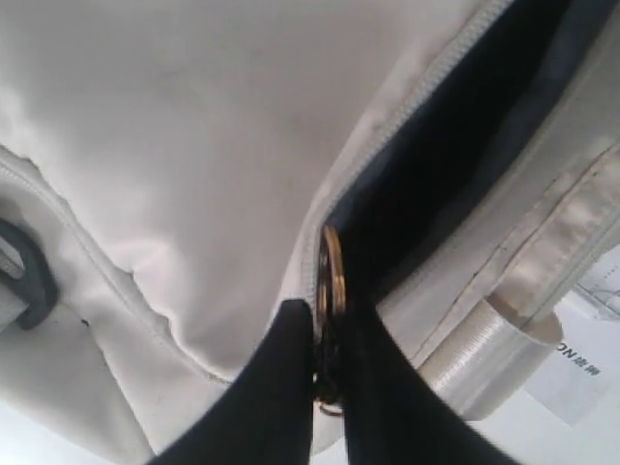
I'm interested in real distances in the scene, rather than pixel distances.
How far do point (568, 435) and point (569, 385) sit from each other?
0.106 ft

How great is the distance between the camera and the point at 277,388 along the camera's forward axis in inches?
3.30

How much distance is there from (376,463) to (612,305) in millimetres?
308

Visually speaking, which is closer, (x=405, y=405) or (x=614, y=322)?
(x=405, y=405)

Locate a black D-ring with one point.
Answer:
(6,269)

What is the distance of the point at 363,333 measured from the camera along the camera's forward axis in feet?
0.326

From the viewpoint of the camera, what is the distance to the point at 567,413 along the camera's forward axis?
349 millimetres

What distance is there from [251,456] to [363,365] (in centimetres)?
2.7

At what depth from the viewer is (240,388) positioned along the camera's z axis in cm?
8.4

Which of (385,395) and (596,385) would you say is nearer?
(385,395)

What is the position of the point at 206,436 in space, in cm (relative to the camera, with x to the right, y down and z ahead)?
(-1.3, 2.5, 7.3)

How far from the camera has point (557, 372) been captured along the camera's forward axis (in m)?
0.344

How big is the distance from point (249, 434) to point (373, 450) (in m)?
0.015

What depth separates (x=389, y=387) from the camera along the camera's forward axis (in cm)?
8.3

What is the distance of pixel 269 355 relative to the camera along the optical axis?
3.66 inches

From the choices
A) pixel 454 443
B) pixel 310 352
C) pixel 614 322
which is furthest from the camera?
pixel 614 322

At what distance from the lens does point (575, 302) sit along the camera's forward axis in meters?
0.330

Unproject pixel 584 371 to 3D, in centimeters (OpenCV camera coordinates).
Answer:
(15.9, 8.0, 34.0)
